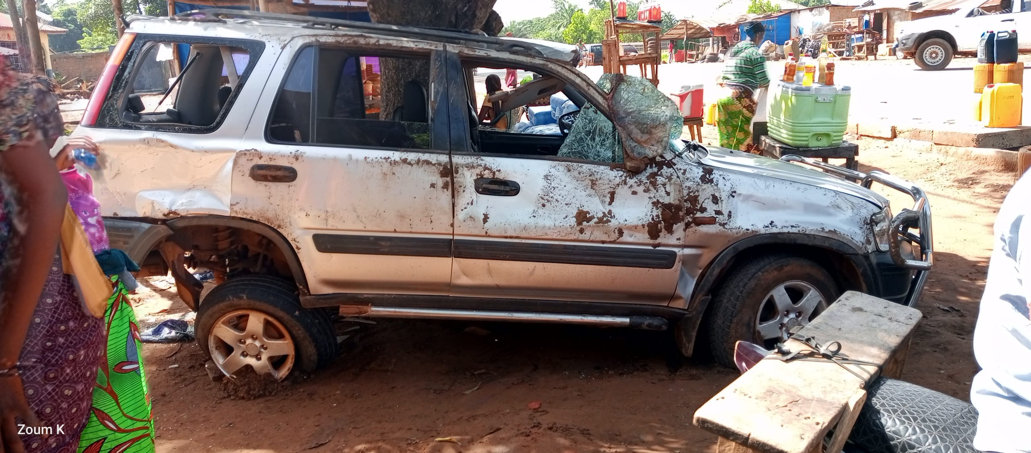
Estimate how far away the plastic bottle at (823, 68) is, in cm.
741.8
